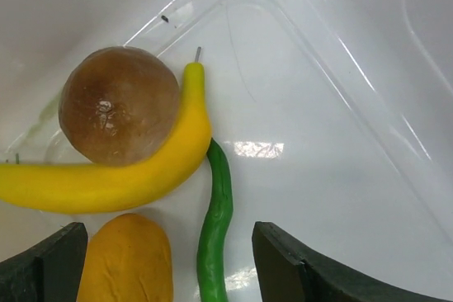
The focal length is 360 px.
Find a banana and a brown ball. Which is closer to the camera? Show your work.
Banana: at (98, 182), depth ≈ 21.9 cm
Brown ball: at (119, 104), depth ≈ 19.8 cm
Comparison: 19.8 < 21.9
Answer: brown ball
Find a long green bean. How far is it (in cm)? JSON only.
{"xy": [216, 257], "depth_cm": 23.9}
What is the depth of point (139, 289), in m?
0.205
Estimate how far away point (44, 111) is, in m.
0.245
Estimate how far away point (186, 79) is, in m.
0.229
